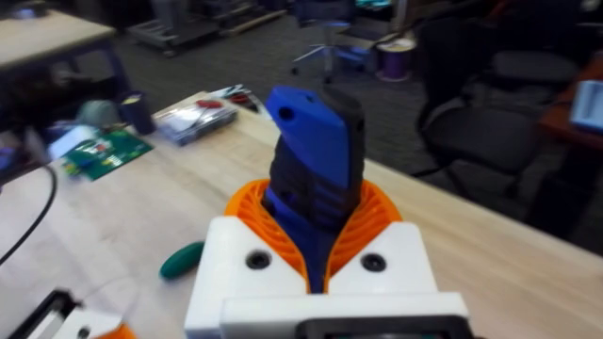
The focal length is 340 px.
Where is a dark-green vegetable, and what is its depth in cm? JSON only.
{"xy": [181, 261], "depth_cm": 56.0}
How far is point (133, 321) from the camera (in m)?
0.516
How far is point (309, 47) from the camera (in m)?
3.657
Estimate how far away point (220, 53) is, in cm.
366.7
